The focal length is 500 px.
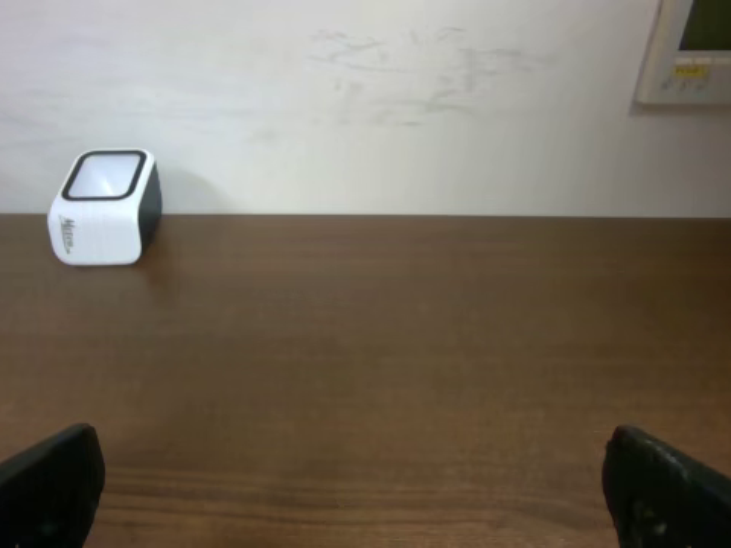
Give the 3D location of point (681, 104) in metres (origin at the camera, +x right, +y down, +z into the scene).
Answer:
(0.364, -0.196, 0.579)

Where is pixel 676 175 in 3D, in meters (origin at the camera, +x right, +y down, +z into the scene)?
(0.385, -0.121, 0.621)

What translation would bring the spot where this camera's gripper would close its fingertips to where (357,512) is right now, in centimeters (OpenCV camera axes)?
(-0.1, 9.6, 17.6)

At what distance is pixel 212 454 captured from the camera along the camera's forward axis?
30.1 centimetres

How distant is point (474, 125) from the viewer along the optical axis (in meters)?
0.583

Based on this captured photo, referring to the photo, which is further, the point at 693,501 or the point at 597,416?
the point at 597,416

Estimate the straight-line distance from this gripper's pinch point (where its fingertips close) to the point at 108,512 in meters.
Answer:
0.238

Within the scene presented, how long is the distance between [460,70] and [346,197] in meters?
0.196

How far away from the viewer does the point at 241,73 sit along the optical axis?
547 mm

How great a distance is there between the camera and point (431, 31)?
534 mm

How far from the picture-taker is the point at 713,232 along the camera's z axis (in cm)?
61.1

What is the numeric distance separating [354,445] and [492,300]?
8.41 inches

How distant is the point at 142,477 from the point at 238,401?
0.077 meters

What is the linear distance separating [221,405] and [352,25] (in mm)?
415

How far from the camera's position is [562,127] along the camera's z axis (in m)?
0.588

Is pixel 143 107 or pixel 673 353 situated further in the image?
pixel 143 107

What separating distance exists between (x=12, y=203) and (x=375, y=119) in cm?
47.3

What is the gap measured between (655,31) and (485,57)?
0.181 m

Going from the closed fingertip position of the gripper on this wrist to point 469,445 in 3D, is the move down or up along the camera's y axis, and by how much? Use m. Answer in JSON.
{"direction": "down", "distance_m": 0.073}

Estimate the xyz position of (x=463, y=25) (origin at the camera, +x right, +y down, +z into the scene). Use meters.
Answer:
(0.105, -0.268, 0.532)

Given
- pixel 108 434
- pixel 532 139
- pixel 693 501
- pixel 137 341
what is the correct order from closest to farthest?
1. pixel 693 501
2. pixel 108 434
3. pixel 137 341
4. pixel 532 139

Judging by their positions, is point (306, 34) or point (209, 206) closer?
point (306, 34)

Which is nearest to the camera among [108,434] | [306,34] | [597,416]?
[108,434]

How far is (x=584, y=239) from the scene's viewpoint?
1.917ft

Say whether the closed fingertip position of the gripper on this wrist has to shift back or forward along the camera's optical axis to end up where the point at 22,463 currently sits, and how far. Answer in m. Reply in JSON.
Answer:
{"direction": "back", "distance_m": 0.020}

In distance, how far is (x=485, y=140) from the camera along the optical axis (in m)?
0.593

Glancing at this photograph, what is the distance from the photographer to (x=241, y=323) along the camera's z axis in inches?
16.57
